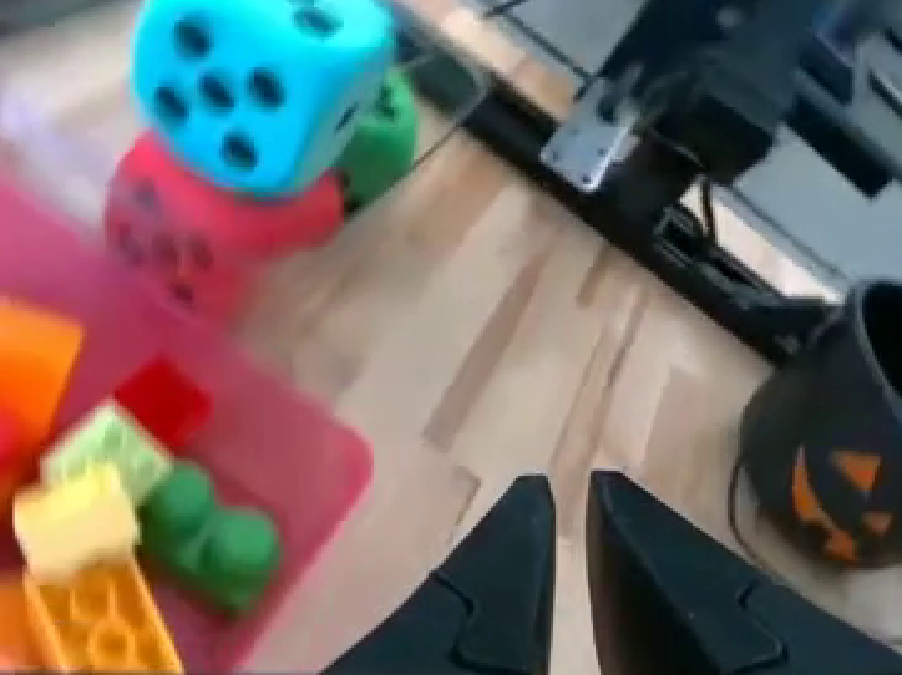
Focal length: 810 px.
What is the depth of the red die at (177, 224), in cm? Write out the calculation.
Real size ~ 8.8 cm
Edge pixels: (107, 209), (297, 250)
Apparent size = sqrt((297 - 107)**2 + (250 - 209)**2) = 194 px
Depth = focal length * real size / apparent size = 810 * 8.8 / 194 = 36.7 cm
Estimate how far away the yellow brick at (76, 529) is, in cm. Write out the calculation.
Real size ~ 2.8 cm
Edge pixels: (59, 481), (89, 563)
Apparent size = sqrt((89 - 59)**2 + (563 - 481)**2) = 87 px
Depth = focal length * real size / apparent size = 810 * 2.8 / 87 = 26.1 cm
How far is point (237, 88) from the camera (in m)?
0.314
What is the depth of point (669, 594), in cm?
7.1
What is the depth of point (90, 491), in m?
0.258
